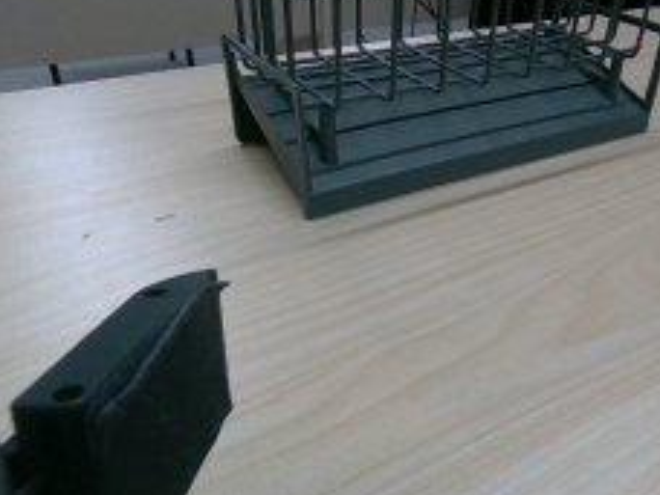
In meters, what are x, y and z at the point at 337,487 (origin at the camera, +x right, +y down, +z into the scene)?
(0.003, 0.066, 0.173)

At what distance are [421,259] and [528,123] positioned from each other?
0.128 m

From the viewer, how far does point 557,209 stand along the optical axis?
0.304 metres

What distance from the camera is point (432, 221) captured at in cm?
29.4

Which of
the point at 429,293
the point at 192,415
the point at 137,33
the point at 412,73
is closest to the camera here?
the point at 192,415

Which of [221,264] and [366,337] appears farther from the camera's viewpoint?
[221,264]

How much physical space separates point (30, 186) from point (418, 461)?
0.240 meters

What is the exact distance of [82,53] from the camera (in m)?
1.404

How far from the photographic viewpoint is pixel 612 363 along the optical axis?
21.0 centimetres

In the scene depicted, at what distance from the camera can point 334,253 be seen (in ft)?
0.893

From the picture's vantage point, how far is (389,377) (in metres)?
0.208

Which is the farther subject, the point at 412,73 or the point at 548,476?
the point at 412,73

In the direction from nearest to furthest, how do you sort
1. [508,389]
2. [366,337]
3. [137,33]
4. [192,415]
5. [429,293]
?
[192,415]
[508,389]
[366,337]
[429,293]
[137,33]

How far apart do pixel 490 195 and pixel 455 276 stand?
0.079 meters

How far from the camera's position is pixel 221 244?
0.279 m

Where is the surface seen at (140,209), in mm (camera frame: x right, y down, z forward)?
(-86, -17, 305)

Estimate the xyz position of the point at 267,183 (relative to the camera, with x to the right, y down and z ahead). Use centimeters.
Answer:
(-3.0, -3.2, 32.7)

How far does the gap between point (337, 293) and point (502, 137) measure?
145 millimetres

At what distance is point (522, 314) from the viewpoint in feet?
0.769

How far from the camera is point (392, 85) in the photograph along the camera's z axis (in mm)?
336

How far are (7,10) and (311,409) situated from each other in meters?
1.363

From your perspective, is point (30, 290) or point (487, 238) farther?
point (487, 238)

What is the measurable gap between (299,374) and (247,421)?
0.024 m
